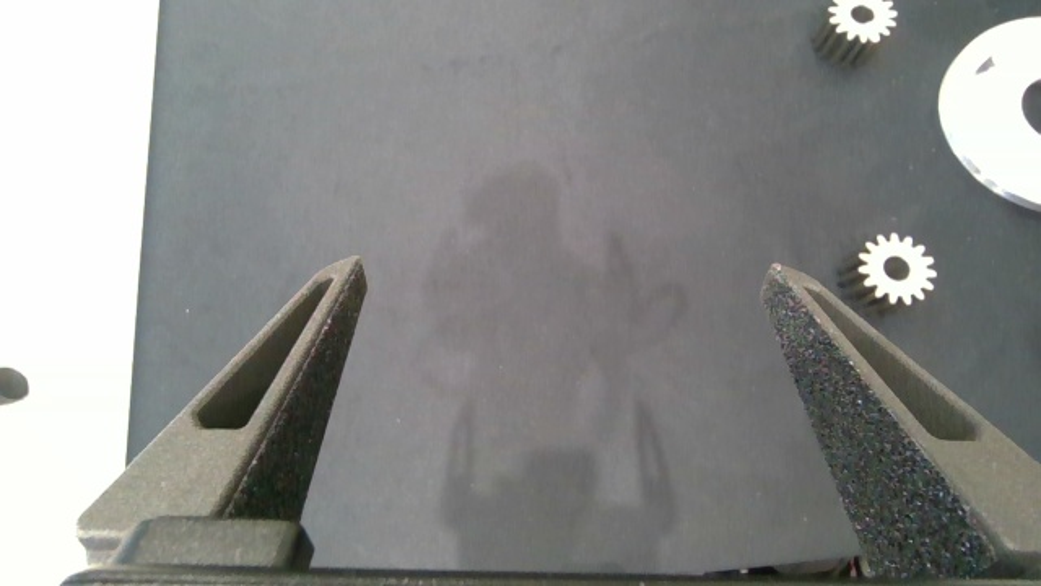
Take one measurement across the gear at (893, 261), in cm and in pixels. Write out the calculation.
Actual size: about 4.0 cm
Endpoints: (882, 236), (911, 302)
Size in pixels = sqrt((911 - 882)^2 + (302 - 236)^2) = 72 px
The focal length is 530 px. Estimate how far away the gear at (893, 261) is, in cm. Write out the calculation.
Depth = focal length * actual size / size in pixels = 530 * 4.0 / 72 = 29.4 cm
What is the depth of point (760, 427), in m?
0.305
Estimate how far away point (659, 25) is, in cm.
37.3
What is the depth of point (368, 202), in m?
0.354
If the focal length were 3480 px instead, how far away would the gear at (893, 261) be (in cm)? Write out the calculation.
Depth = focal length * actual size / size in pixels = 3480 * 4.0 / 72 = 193.3 cm
